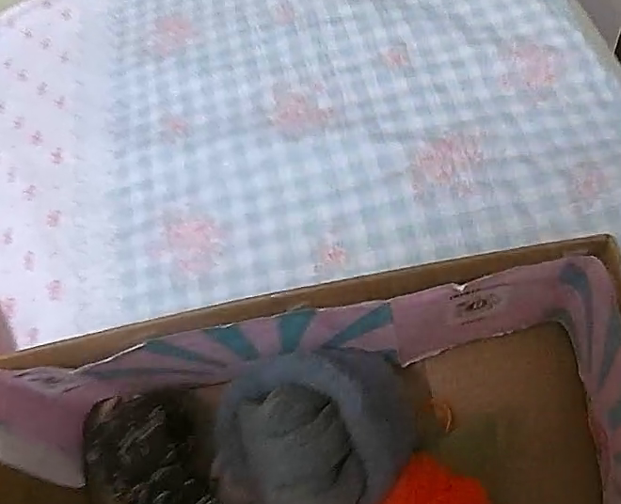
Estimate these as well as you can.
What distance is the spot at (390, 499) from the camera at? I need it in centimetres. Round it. I'd say 24 cm.
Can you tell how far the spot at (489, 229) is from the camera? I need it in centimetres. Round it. That's 32 cm.
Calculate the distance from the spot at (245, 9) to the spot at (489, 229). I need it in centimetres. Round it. My estimate is 27 cm.
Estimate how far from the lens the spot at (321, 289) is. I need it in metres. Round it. It's 0.23 m away.
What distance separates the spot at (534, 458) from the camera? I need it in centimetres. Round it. I'd estimate 26 cm.
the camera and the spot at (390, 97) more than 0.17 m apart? yep
